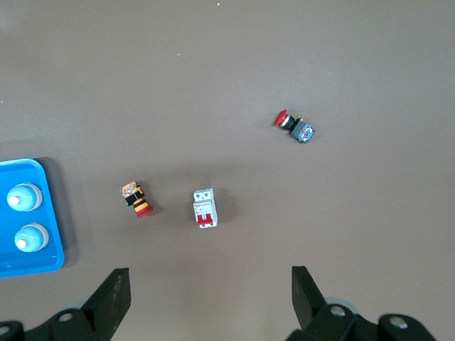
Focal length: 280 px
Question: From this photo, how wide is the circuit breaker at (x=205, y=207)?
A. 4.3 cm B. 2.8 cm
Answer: A

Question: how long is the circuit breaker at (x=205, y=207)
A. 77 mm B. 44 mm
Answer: A

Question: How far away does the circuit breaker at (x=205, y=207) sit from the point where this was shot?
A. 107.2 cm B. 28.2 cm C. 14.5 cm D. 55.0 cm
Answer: D

